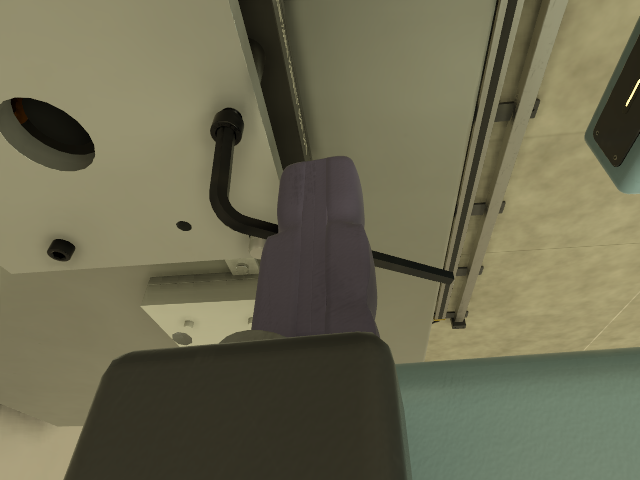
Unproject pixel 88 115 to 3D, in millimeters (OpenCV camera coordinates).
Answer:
(-76, -41, 127)

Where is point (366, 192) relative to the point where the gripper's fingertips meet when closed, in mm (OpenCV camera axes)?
(28, -12, 132)

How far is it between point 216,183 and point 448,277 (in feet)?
0.299

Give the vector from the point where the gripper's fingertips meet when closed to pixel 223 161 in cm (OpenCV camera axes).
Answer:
(-3.0, -0.4, -0.4)

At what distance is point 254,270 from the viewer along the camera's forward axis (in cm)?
31.2

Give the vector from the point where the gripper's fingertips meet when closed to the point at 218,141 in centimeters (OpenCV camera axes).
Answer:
(-3.2, -1.1, 0.0)

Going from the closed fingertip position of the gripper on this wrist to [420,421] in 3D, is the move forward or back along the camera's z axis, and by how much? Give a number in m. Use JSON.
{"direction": "back", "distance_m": 0.067}

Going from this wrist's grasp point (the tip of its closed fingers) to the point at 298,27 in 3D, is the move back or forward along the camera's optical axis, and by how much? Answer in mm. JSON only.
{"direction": "forward", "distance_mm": 55}

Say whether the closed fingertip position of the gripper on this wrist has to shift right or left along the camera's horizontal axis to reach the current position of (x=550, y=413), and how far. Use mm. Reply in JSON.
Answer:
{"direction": "right", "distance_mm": 27}

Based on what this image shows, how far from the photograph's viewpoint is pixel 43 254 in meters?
0.188

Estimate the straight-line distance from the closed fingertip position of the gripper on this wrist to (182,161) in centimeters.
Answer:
5.8

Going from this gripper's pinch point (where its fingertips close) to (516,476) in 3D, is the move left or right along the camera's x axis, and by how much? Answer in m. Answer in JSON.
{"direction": "right", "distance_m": 0.021}

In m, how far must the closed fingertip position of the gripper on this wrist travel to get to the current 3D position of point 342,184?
0.017

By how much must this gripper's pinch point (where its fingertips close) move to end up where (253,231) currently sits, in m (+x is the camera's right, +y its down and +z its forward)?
(-0.021, 0.016, -0.007)

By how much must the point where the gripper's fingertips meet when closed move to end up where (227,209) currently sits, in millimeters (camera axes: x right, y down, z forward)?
(-27, 10, -10)

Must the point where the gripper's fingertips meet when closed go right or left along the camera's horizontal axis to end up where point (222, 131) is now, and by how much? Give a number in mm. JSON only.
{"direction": "left", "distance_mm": 32}

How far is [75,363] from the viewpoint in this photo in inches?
19.00

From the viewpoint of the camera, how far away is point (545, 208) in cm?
146.5
